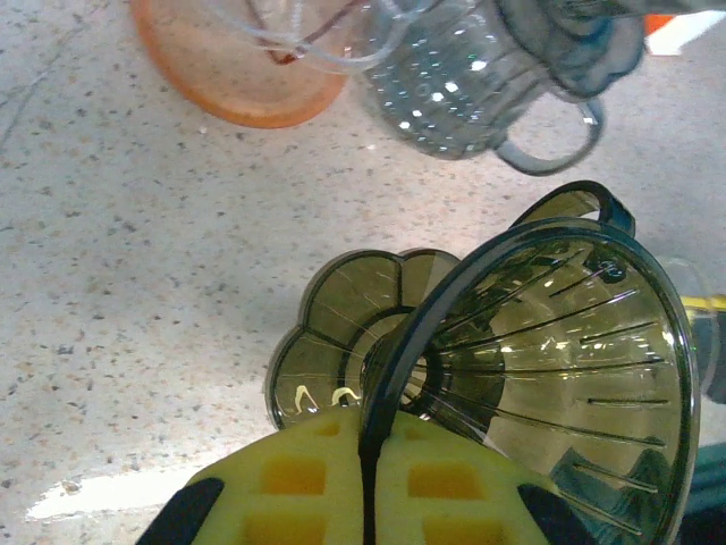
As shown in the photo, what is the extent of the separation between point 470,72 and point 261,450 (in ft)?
0.615

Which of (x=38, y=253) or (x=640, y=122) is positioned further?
(x=640, y=122)

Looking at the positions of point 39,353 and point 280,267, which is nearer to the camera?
point 39,353

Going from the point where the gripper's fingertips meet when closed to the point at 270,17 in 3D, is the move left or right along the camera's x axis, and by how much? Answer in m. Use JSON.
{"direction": "left", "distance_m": 0.030}

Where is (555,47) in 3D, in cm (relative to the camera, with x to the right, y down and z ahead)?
(7.8, -9.1, 17.6)

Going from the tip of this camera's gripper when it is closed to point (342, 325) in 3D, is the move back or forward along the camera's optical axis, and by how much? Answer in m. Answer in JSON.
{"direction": "forward", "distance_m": 0.052}

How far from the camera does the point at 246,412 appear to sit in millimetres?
213

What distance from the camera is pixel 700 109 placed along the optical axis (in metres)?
0.416

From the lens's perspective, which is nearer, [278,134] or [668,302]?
[668,302]

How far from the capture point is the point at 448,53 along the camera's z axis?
200 mm

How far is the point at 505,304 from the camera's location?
5.47 inches

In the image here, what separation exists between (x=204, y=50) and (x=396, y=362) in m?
0.197

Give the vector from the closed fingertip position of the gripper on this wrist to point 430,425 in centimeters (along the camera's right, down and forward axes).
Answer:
(1.1, -0.6, -1.2)

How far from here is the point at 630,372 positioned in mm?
130

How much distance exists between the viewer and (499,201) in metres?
0.294

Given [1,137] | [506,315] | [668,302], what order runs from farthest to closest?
1. [1,137]
2. [506,315]
3. [668,302]

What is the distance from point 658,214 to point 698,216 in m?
0.063

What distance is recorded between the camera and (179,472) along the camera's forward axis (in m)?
0.198

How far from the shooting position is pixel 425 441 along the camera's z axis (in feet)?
0.245

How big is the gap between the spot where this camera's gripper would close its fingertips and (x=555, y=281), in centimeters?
7.3

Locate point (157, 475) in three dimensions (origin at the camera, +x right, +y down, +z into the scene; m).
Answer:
(-0.091, 0.090, 0.194)

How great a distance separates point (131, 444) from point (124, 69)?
165 millimetres

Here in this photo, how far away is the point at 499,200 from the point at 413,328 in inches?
9.28

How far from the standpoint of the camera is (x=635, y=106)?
0.369 meters

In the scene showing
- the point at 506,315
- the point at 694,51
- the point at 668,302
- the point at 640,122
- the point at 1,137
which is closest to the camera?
the point at 668,302

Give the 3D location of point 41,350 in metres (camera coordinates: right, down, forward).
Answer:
(-0.130, 0.032, 0.177)

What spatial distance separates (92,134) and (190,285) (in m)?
0.076
